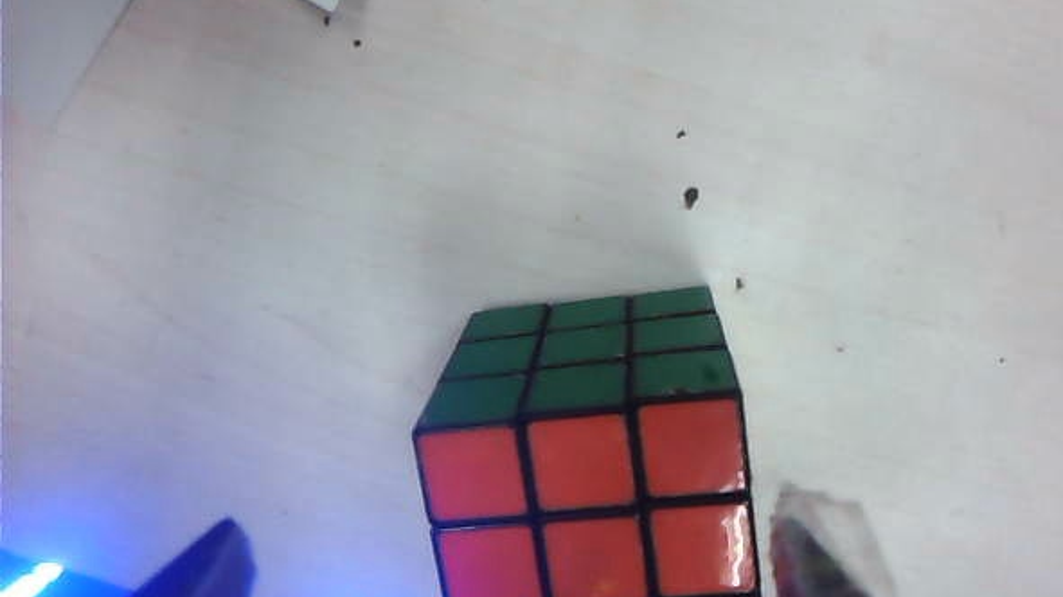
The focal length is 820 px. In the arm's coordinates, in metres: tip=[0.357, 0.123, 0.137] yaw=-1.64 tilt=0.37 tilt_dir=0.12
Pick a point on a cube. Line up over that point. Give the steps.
Cube: at (581, 436)
Where the gripper would land: (578, 310)
Error right in the image ≈ 0.005 m
Error up in the image ≈ -0.010 m
Image right, in the arm's axes = (cos(yaw), sin(yaw)) = (cos(-1.64), sin(-1.64)) = (-0.069, -0.998)
Image up, in the arm's axes = (-sin(yaw), cos(yaw)) = (0.998, -0.069)
Move = error right × image right + error up × image up = 0.005 × (-0.069, -0.998) + (-0.010) × (0.998, -0.069) = (-0.010, -0.004) m
Target = tip + move = (0.357, 0.123) + (-0.010, -0.004) = (0.347, 0.119) m
Distance to move = √((-0.010)² + (-0.004)²) = 0.011 m
Lined up before the move (within 0.02 m)? 0.011 < 0.02, so yes
